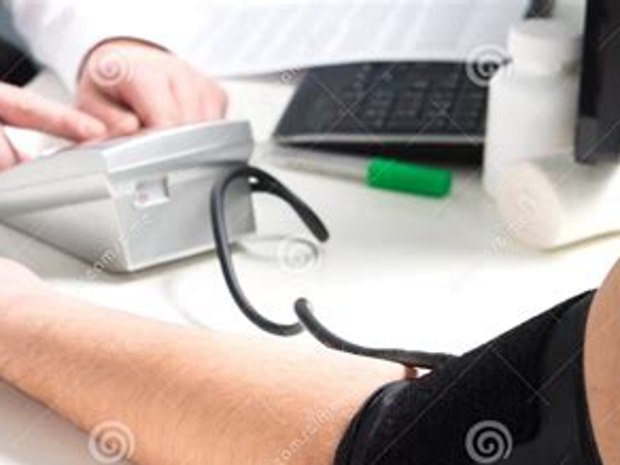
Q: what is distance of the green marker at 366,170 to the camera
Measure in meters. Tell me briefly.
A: The z-distance from the camera to the green marker at 366,170 is 1.508 m.
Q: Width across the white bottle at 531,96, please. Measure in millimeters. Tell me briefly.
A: A grasp on the white bottle at 531,96 requires a jaw opening of about 55 mm.
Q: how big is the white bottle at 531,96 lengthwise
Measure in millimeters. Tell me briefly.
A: Along its longest axis, the white bottle at 531,96 measures 115 mm.
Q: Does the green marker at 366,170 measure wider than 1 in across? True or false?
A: False
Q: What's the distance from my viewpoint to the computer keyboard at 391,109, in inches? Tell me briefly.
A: The computer keyboard at 391,109 appears at a camera distance of 60.7 in.
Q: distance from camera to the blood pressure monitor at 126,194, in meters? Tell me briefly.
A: The depth of the blood pressure monitor at 126,194 is 1.402 m.
